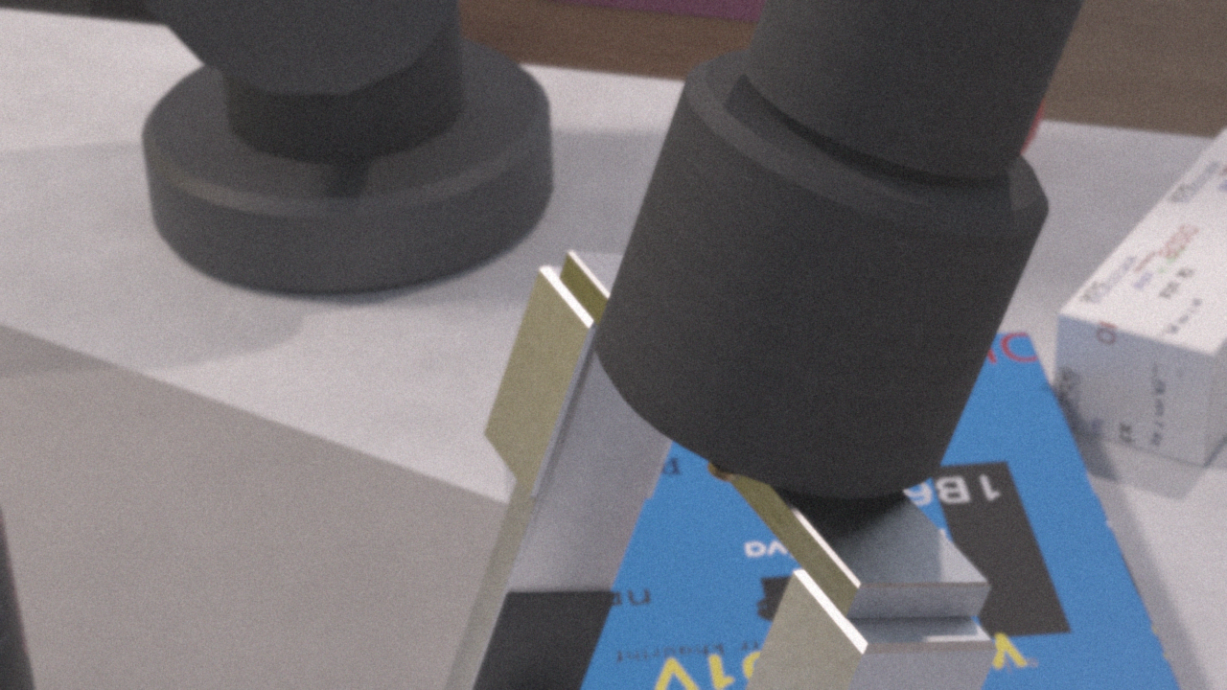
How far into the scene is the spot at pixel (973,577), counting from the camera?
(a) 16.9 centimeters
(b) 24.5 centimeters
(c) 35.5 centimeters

c

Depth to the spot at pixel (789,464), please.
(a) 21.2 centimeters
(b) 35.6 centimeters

b

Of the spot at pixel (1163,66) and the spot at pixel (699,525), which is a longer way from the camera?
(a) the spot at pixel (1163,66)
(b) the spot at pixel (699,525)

a

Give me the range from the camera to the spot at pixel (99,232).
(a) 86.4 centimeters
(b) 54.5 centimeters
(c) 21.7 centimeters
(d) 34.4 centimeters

a

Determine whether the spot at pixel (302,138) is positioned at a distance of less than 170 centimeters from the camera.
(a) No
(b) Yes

b

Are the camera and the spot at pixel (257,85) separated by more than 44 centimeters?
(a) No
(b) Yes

b

